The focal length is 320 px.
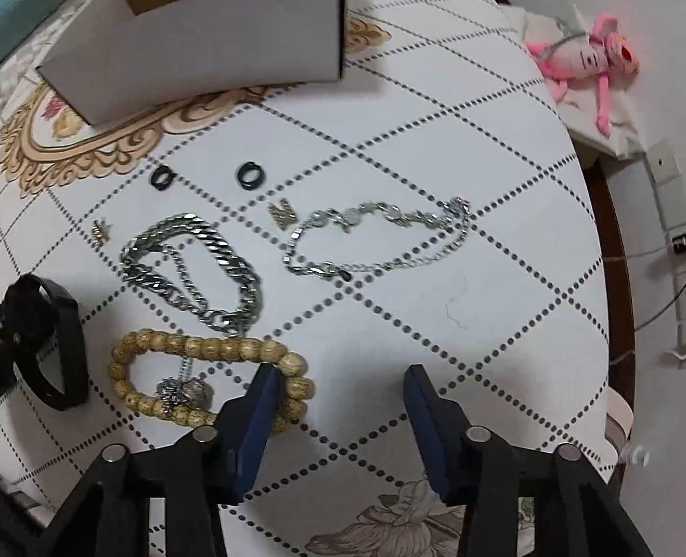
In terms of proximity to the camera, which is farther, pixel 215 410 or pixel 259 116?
pixel 259 116

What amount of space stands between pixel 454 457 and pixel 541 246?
113 millimetres

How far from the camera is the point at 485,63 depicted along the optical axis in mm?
161

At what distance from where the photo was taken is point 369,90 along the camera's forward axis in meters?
0.15

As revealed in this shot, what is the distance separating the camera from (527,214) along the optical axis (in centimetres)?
13.8

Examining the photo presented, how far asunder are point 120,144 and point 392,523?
249 millimetres

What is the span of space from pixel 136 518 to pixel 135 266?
0.12 meters

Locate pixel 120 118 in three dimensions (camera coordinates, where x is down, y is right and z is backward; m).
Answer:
(-0.106, -0.144, -0.152)

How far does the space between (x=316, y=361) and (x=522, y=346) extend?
0.300 feet

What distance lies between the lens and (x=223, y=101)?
0.498 ft

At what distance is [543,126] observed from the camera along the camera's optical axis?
15.0 cm

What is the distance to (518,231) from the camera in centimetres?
13.6

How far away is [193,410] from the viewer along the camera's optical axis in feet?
0.38

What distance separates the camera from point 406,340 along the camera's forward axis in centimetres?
12.6

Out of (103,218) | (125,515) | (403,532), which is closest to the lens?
(125,515)

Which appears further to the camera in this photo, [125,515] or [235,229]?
[235,229]

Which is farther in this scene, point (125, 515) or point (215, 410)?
point (215, 410)

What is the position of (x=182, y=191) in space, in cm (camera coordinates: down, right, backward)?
(-4.3, -7.8, -14.0)

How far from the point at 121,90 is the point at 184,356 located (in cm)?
16.2

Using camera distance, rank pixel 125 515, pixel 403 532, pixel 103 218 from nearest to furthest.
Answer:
pixel 125 515, pixel 403 532, pixel 103 218

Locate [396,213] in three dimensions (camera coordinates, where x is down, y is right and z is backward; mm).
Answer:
(-28, 23, -137)

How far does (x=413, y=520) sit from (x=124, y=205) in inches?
8.27

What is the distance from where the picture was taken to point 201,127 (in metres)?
0.15
